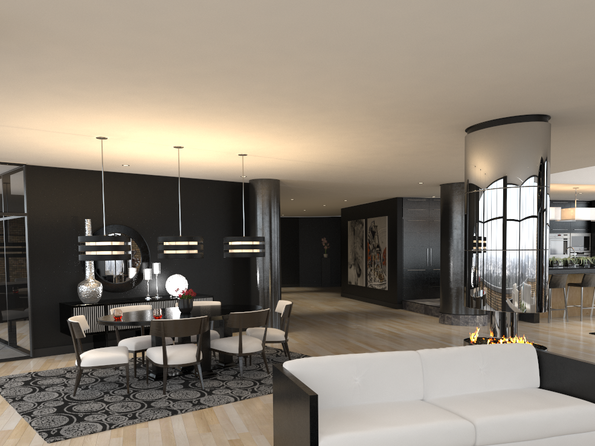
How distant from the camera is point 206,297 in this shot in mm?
8563

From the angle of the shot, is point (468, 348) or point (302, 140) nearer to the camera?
point (468, 348)

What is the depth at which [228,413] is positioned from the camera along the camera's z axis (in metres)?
4.78

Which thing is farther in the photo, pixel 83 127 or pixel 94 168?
pixel 94 168

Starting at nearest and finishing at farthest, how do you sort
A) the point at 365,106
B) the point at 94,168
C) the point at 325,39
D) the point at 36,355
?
1. the point at 325,39
2. the point at 365,106
3. the point at 36,355
4. the point at 94,168

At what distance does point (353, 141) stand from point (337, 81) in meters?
2.24

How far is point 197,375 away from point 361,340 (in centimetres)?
332

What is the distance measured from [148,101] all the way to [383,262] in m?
9.94

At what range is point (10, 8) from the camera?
278cm

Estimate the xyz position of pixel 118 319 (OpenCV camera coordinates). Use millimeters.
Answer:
(-1947, 1051, 5724)

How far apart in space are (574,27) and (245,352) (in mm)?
4461

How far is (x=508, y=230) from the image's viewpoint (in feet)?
16.7

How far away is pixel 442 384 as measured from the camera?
360cm

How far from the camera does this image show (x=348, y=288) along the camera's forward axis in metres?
15.9

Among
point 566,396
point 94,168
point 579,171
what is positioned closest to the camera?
point 566,396

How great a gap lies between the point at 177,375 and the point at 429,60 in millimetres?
4478

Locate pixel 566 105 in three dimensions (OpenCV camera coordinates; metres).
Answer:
(2.33, -1.01, 4.77)

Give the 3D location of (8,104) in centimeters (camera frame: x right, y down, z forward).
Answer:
(-239, -97, 452)

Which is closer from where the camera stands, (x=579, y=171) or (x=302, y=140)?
(x=302, y=140)

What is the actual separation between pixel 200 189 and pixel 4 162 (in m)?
3.03

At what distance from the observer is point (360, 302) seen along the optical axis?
14739mm

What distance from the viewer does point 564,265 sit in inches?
431

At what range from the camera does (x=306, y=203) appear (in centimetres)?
1452
